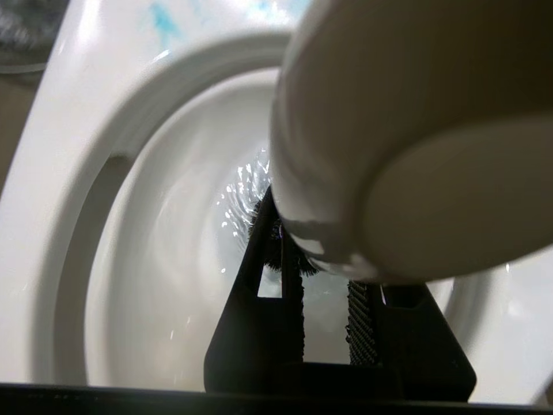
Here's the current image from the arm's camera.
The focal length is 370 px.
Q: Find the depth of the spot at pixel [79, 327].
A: 0.302 m
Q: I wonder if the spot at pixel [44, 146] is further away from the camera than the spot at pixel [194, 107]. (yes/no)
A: No
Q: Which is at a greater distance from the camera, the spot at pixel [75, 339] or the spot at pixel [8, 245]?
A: The spot at pixel [75, 339]
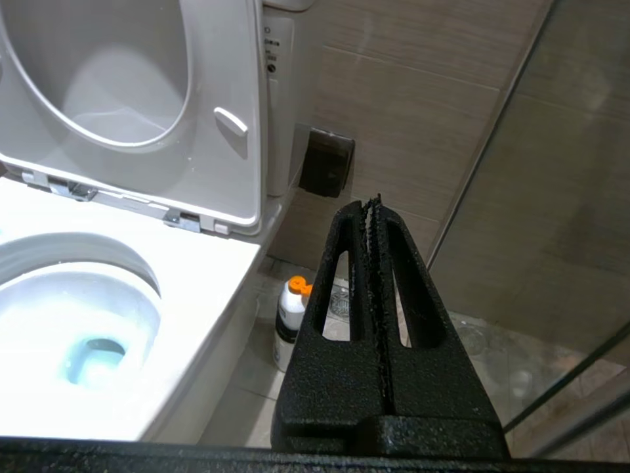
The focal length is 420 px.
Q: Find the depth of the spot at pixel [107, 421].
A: 0.423 m
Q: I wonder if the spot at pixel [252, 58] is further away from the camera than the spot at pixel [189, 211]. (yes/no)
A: No
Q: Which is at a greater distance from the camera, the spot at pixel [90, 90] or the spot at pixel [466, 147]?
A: The spot at pixel [466, 147]
